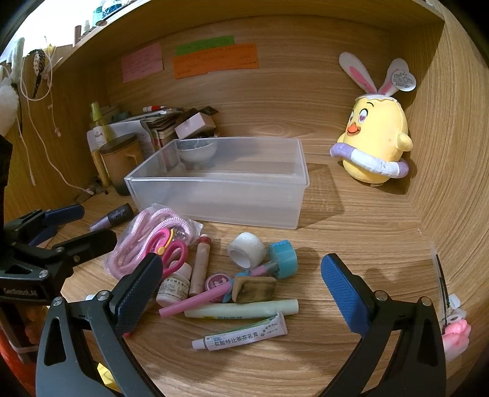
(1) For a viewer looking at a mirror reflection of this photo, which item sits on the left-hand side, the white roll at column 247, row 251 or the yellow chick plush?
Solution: The yellow chick plush
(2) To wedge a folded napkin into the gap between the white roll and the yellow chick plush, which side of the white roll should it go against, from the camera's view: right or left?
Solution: Right
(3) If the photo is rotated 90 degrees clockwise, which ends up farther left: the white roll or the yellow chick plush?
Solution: The white roll
